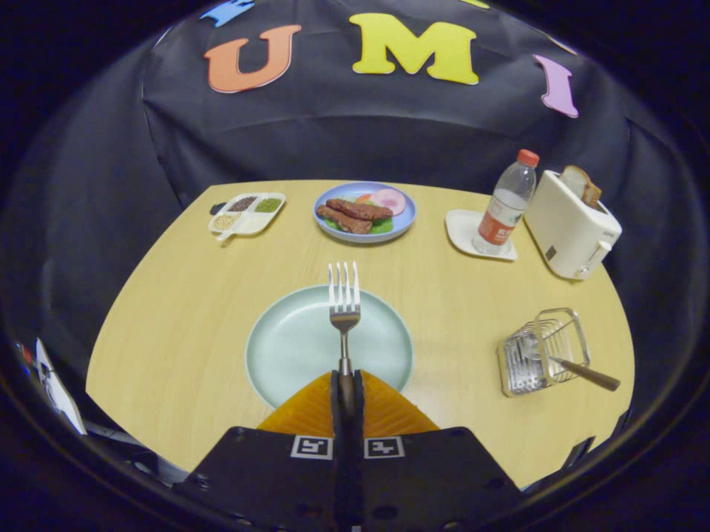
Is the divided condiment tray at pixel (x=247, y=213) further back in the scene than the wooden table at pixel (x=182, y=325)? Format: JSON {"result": true}
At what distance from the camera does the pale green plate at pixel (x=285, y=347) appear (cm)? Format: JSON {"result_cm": 28.3}
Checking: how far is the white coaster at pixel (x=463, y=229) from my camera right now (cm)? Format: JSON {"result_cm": 45.1}
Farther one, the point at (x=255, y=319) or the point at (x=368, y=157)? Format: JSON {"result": "point at (x=368, y=157)"}
